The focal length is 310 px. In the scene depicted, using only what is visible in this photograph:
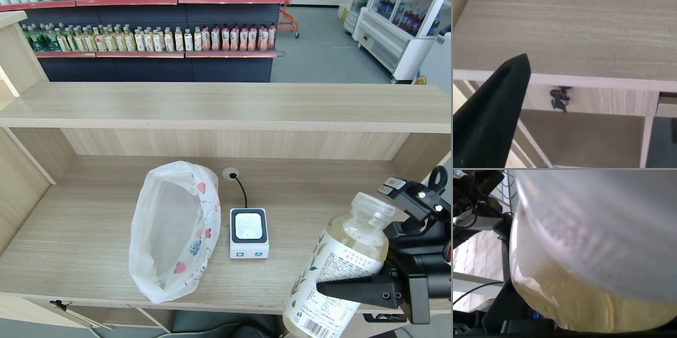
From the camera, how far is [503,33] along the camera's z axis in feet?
1.61

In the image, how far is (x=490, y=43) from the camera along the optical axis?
0.48 meters

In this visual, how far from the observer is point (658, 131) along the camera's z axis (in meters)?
1.10

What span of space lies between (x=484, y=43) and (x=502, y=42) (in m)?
0.03

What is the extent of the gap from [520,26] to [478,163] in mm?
418

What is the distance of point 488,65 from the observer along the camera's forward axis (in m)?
0.46

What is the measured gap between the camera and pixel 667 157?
40.93 inches

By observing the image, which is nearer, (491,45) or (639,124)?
(491,45)

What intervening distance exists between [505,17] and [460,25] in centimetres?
6.9

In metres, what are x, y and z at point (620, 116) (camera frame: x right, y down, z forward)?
(0.184, 0.107, 1.013)

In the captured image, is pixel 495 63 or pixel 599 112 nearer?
pixel 495 63

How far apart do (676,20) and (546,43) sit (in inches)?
7.84

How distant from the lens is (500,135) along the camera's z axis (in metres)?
0.11

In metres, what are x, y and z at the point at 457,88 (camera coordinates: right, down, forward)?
(-0.180, 0.008, 0.583)

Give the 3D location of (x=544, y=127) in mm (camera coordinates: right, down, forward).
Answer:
(-48, 116, 856)

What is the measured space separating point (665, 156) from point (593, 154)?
0.26 m

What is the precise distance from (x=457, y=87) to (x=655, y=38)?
348 mm

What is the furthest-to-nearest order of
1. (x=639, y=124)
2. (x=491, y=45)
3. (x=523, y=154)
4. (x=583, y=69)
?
(x=639, y=124) → (x=523, y=154) → (x=491, y=45) → (x=583, y=69)

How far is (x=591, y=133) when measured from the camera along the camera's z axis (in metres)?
1.00

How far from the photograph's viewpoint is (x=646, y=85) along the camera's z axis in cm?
41.8

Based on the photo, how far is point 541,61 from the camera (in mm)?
452

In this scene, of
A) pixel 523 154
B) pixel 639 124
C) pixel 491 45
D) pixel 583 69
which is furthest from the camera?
pixel 639 124

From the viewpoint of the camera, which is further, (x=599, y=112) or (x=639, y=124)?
(x=639, y=124)
